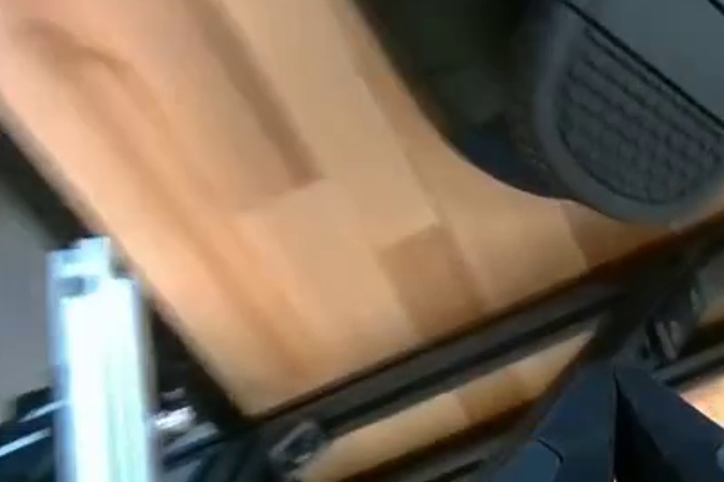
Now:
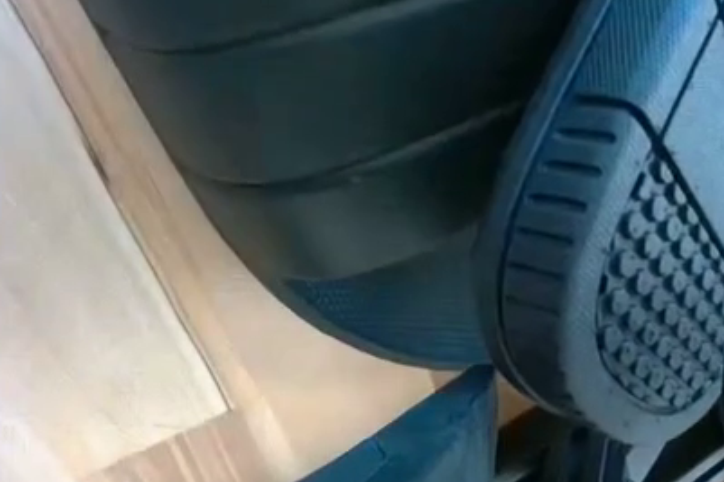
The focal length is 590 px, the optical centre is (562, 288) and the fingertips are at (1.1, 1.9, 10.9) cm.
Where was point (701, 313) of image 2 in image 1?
[662, 133]
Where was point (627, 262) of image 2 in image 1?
[577, 93]
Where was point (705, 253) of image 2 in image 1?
[658, 91]
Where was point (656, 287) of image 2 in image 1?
[607, 111]
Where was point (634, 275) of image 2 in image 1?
[585, 101]
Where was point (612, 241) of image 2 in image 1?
[563, 80]
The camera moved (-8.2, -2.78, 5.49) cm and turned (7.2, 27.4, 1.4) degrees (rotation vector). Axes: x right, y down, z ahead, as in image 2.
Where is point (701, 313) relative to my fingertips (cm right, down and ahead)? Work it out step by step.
In image 1: (662, 133)
Lens distortion: small
Without the rotation = (662, 133) rotated by (-7.2, -27.4, -1.4) degrees = (370, 208)
Disparity in x = 370 - 701 = -331 px
Pixels from centre = 370 - 562 = -192 px
Depth = (focal length * move right - pixels from centre * move ahead) / disparity = (590 * (-8.2) - (-192) * 5.49) / (-331) = (-4838 - (-1054.08)) / (-331) = -3783.92 / (-331) = 11.4 cm
Right of the camera = (x - centre x) * depth / focal length = (701 - 562) * 11.4 / 590 = 2.7 cm
Down from the camera = (y - centre y) * depth / focal length = (313 - 288) * 11.4 / 590 = 0.5 cm
From the fingertips = (right, down, depth) - fingertips = (2.7, 0.5, 11.4) - (1.1, 1.9, 10.9) = (1.6, -1.4, 0.5) cm
Would the fingertips close on that exact spot? maybe
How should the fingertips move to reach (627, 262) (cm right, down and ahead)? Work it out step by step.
In image 1: (577, 93)
Lens distortion: small
Without the rotation = (577, 93) rotated by (-7.2, -27.4, -1.4) degrees = (275, 160)
Disparity in x = 275 - 627 = -352 px
Pixels from centre = 275 - 562 = -287 px
Depth = (focal length * move right - pixels from centre * move ahead) / disparity = (590 * (-8.2) - (-287) * 5.49) / (-352) = (-4838 - (-1575.63)) / (-352) = -3262.37 / (-352) = 9.3 cm
Right of the camera = (x - centre x) * depth / focal length = (627 - 562) * 9.3 / 590 = 1.0 cm
Down from the camera = (y - centre y) * depth / focal length = (262 - 288) * 9.3 / 590 = -0.4 cm
From the fingertips = (right, down, depth) - fingertips = (1.0, -0.4, 9.3) - (1.1, 1.9, 10.9) = (-0.1, -2.3, -1.6) cm
Would the fingertips close on that exact spot? no
